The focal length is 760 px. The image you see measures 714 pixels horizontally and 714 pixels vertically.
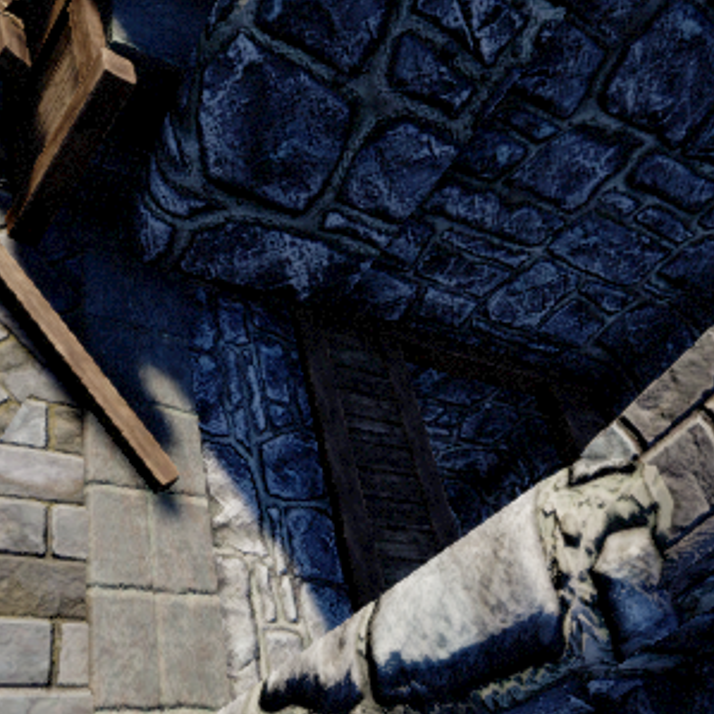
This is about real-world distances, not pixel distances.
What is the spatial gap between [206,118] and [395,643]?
3.05 m

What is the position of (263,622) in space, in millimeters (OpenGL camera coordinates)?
(-458, -1298, -3543)

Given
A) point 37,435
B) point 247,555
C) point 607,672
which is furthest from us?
point 247,555

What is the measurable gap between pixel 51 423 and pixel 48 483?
35 cm

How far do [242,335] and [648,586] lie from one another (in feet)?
12.1

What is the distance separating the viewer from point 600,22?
14.2 feet

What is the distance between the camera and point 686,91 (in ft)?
15.7

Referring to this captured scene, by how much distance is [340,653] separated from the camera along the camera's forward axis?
1.97m

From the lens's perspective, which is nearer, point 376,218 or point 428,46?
point 428,46

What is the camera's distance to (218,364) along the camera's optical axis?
4.53 metres

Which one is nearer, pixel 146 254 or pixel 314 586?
pixel 314 586

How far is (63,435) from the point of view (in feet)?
11.7

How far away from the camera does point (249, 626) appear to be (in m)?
3.48

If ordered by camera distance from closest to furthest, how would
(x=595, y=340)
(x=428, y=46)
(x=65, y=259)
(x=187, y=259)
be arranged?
(x=428, y=46)
(x=65, y=259)
(x=187, y=259)
(x=595, y=340)

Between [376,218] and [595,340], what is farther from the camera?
[595,340]

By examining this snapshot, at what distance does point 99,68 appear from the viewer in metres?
3.66

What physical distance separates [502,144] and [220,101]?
1.70 m

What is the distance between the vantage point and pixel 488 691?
157 cm

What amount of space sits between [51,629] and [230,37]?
2.81 m

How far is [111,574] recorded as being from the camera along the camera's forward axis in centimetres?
317

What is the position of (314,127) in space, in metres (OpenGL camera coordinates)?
(-0.25, 1.15, -4.20)

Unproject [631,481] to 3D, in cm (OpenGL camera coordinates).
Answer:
(50, -24, -144)

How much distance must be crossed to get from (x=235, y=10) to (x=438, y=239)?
6.55 feet
